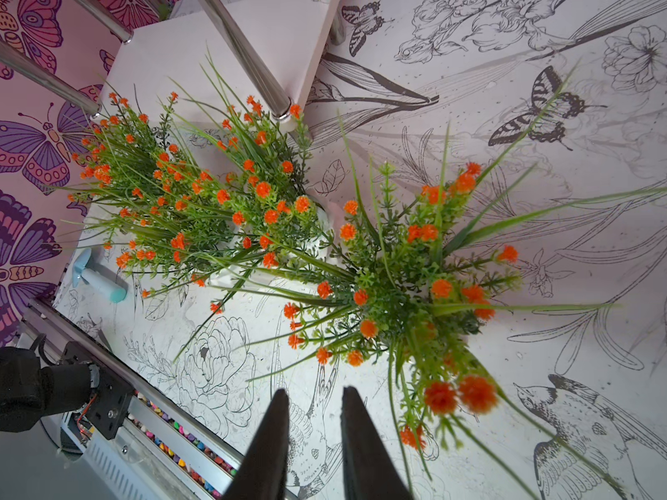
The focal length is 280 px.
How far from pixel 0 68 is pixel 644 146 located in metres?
0.931

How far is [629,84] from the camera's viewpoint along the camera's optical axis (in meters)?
0.268

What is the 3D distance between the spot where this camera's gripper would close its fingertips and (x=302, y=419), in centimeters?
24.2

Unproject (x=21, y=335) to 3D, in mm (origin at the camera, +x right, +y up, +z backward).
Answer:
(-667, -170, -553)

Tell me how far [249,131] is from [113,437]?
452 millimetres

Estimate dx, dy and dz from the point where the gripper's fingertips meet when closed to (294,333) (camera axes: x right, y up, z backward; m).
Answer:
(-0.016, 0.005, -0.065)

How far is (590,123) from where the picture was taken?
271mm

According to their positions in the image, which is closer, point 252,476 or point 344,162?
point 252,476

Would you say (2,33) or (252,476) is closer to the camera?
(252,476)

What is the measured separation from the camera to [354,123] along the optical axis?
367 millimetres

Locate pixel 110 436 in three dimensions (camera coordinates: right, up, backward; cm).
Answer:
(-32.0, -24.9, -38.3)

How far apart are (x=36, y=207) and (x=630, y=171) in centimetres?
92.9

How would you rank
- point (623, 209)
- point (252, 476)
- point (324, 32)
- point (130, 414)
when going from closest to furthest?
point (252, 476) → point (623, 209) → point (324, 32) → point (130, 414)

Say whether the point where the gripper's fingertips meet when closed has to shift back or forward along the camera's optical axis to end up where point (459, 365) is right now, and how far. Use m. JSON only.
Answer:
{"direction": "forward", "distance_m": 0.023}

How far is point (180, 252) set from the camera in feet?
0.716

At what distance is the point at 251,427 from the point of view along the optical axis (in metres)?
0.322

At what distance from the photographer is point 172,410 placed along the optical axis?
1.205 feet

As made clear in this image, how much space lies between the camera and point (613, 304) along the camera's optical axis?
23.7 cm

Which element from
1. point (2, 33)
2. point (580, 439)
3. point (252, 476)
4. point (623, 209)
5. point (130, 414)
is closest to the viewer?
point (252, 476)

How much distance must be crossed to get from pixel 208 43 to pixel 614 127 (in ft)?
1.681

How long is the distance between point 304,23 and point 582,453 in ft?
1.573

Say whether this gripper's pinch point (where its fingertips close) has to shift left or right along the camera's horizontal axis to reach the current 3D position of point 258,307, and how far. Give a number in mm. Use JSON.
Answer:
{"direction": "left", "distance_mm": 91}

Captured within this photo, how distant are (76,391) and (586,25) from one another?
0.750 meters

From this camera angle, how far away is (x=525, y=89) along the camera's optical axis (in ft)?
0.981

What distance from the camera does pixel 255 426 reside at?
0.321 m

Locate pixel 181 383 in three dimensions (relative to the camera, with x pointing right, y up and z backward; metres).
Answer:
(-0.210, -0.171, -0.374)

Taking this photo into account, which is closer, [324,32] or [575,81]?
[575,81]
